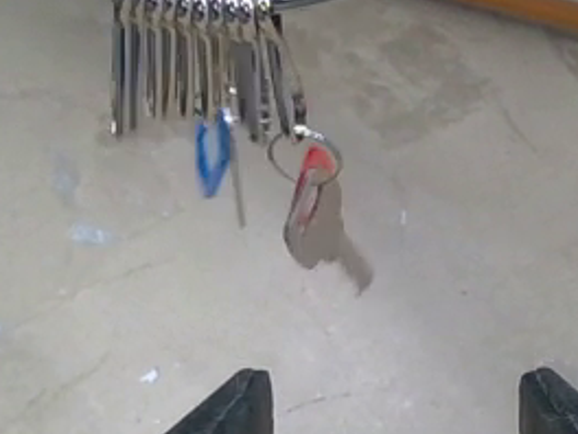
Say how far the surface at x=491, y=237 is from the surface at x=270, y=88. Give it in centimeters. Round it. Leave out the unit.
28

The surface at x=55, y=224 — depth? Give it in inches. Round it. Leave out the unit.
18

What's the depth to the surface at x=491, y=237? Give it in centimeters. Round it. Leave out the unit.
44

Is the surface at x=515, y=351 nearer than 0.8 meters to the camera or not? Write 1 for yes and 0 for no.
1

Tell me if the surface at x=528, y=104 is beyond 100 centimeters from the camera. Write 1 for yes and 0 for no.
0

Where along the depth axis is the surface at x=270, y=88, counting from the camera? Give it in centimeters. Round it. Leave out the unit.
19

